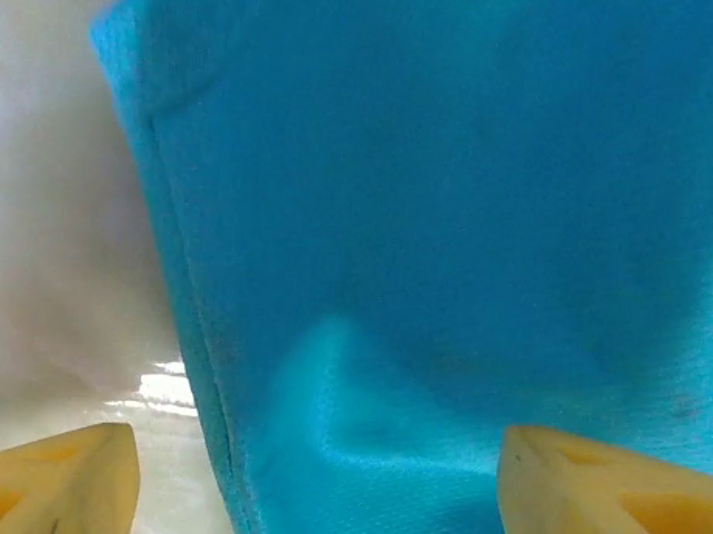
Checking: how far is the teal t-shirt near x=481, y=166 from my camera right now? Report lengths in centimeters. Digits only.

10.8

Tell me the distance from the viewpoint to the spot at x=609, y=203. Report lengths in centimeters. Digits only.

11.5

Estimate the camera's range to the spot at x=644, y=254. Report lengths in centimeters. Digits only.

11.9

Please report the distance between the lens and the spot at x=234, y=287. Report lengths in centimeters. Digits only.

10.2

If I'm looking through this camera, how far away is the spot at x=442, y=251? Report lengths in centimeters. Digits only.

11.1

How far is the spot at x=151, y=471 from where the picture was taken? Report lengths in centimeters. Digits only.

11.1

What's the z-distance of the spot at x=225, y=455 from the camera? Report lengths in centimeters. Digits only.

11.2

